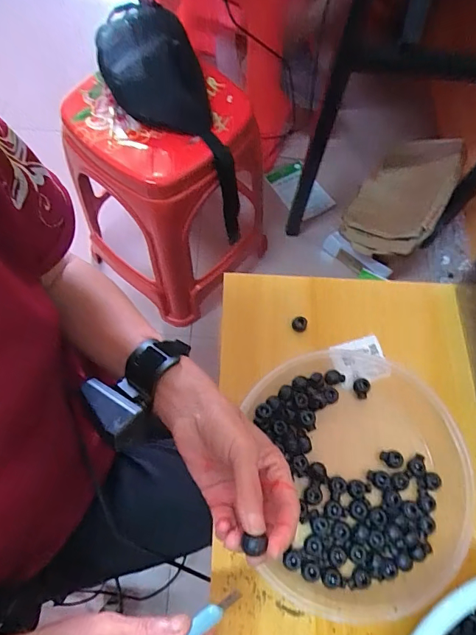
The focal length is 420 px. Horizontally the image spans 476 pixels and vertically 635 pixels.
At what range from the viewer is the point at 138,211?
0.66 metres

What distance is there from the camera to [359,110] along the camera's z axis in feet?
3.63

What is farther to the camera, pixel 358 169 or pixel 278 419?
pixel 358 169

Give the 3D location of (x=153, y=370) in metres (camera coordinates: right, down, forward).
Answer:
(-0.069, 0.043, 0.343)

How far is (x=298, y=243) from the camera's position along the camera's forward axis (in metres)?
1.08

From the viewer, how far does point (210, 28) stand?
0.98 metres

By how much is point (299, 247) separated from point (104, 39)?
2.046ft

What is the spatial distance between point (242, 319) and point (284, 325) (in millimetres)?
47

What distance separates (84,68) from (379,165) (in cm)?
75.1

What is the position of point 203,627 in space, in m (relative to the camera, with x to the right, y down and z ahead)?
(-0.023, 0.205, 0.277)

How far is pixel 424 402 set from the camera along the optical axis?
1.403 ft

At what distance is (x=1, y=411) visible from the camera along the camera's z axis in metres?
0.28

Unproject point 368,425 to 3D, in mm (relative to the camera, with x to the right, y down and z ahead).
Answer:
(134, 111, 431)

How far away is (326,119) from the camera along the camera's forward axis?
1033 millimetres

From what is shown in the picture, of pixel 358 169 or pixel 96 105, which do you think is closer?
pixel 96 105

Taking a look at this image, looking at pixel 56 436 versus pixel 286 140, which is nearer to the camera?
pixel 56 436

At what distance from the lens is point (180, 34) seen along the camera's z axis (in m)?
0.60

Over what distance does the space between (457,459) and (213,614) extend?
278 millimetres

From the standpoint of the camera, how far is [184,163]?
63.2cm

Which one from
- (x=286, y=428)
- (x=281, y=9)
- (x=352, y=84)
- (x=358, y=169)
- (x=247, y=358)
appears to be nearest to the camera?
(x=286, y=428)

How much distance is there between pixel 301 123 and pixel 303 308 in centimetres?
73.4

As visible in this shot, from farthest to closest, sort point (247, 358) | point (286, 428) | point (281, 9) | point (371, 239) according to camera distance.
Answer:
point (371, 239)
point (281, 9)
point (247, 358)
point (286, 428)

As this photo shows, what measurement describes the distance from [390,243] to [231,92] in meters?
0.47
